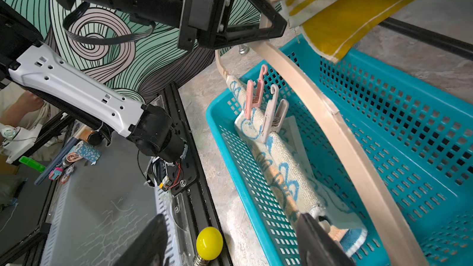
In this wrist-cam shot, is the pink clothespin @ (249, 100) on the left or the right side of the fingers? Right.
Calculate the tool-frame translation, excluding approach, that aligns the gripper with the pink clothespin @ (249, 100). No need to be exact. Right 3 cm and down 2 cm.
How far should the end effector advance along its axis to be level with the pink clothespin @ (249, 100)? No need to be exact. About 19 cm.
